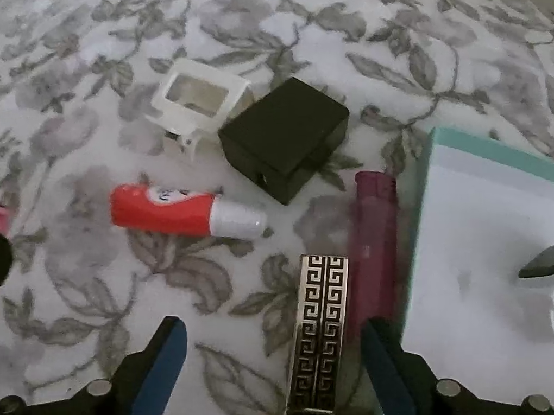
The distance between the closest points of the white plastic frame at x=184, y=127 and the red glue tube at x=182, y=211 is 1 in.
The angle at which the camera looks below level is 66 deg.
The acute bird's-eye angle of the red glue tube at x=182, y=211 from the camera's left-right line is 8 deg.
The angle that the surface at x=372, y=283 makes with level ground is 16 deg.
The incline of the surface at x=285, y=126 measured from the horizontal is 5 deg.
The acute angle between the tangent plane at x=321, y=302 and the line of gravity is 89 deg.
